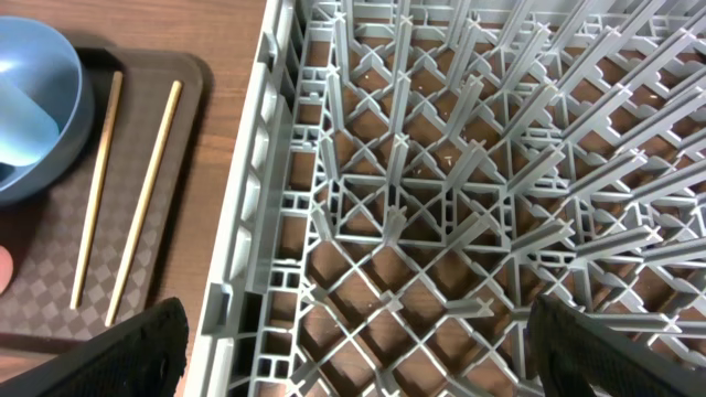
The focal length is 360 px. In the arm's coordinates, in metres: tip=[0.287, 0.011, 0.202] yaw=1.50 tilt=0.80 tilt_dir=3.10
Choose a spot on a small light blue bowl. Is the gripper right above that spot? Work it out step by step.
Small light blue bowl: pixel (40, 64)
Spot straight below the gripper: (358, 332)
Gap right in the image ≈ -0.326 m
Gap up in the image ≈ 0.254 m
Image right, in the arm's axes = (cos(yaw), sin(yaw)) = (cos(1.50), sin(1.50)) = (0.071, 0.997)
Image up, in the arm's axes = (-sin(yaw), cos(yaw)) = (-0.997, 0.071)
Move = gap right × image right + gap up × image up = -0.326 × (0.071, 0.997) + 0.254 × (-0.997, 0.071) = (-0.276, -0.307) m
New position = tip + move = (0.287, 0.011) + (-0.276, -0.307) = (0.011, -0.296) m
Length of the move = √((-0.276)² + (-0.307)²) = 0.413 m
Lined up (within 0.02 m)? 0.413 ≥ 0.02, so no
